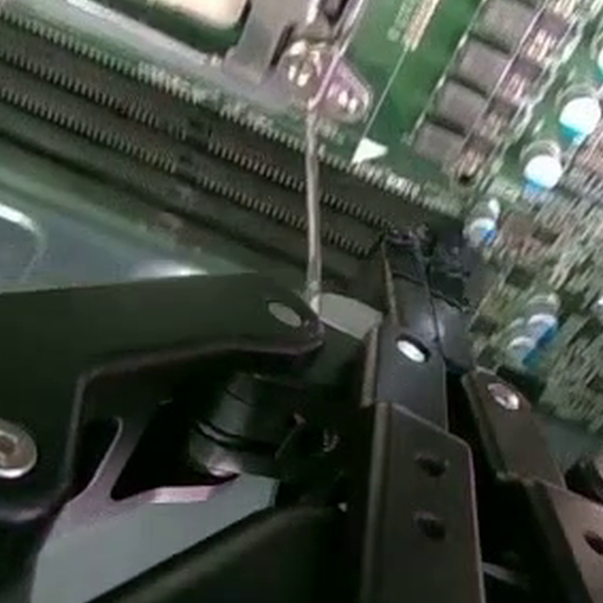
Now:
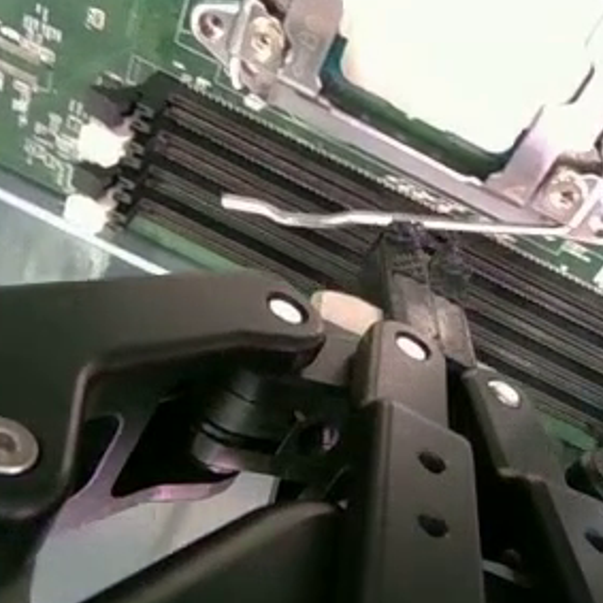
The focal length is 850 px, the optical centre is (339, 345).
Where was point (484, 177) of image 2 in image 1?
[223, 55]
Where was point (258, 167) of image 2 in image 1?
[12, 62]
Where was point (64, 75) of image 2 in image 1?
out of view
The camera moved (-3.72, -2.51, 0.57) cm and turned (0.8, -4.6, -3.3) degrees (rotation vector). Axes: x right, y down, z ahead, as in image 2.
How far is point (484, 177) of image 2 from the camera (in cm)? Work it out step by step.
In image 1: (223, 55)
Lens distortion: small
Without the rotation = (223, 55) rotated by (-0.8, 4.6, 3.3) degrees = (309, 66)
Parallax in x = 309 - 484 = -175 px
Pixels from centre = 309 - 339 = -30 px
Depth = (focal length × move right - pixels from centre × move ahead) / parallax = (850 × (-3.72) - (-30) × 0.57) / (-175) = (-3162 - (-17.1)) / (-175) = -3144.9 / (-175) = 18.0 cm
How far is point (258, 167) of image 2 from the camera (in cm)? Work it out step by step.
In image 1: (12, 62)
Lens distortion: small
Without the rotation = (12, 62) rotated by (-0.8, 4.6, 3.3) degrees = (105, 66)
Parallax in x = 105 - 258 = -153 px
Pixels from centre = 105 - 339 = -234 px
Depth = (focal length × move right - pixels from centre × move ahead) / parallax = (850 × (-3.72) - (-234) × 0.57) / (-153) = (-3162 - (-133.38)) / (-153) = -3028.62 / (-153) = 19.8 cm
